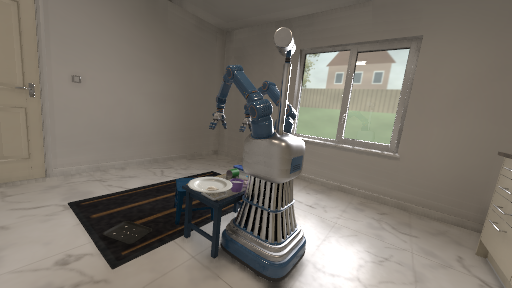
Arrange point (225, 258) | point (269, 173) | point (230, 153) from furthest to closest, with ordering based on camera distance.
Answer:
point (230, 153)
point (225, 258)
point (269, 173)

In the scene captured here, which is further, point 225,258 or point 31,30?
point 31,30

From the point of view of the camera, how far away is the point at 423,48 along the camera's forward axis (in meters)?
2.305

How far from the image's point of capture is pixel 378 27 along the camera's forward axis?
2.552m

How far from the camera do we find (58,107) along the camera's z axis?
7.693 feet

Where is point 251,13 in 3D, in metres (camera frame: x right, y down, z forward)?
(-0.073, -2.128, 3.241)

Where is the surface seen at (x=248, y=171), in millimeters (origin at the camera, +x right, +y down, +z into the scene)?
(-49, 180, 1304)

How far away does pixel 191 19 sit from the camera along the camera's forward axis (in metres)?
3.467

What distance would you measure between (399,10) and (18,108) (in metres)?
4.459

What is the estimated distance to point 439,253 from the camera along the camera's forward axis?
169.1 centimetres

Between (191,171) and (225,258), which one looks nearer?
(225,258)

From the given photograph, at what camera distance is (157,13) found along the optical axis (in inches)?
118.82

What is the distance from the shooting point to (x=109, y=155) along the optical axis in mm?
2843

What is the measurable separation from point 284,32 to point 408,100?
2185mm

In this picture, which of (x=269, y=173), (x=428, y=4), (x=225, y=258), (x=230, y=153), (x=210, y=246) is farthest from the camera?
(x=230, y=153)

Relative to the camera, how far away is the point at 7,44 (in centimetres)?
198.3

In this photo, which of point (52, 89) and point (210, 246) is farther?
point (52, 89)

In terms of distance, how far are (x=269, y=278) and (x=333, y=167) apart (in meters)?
2.164

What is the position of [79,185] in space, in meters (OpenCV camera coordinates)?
(-2.000, 0.470, 2.252)

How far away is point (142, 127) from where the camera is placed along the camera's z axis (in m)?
3.134

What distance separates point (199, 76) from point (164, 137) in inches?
52.25

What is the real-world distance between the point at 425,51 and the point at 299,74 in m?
1.604

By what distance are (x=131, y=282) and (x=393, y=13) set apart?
11.940ft
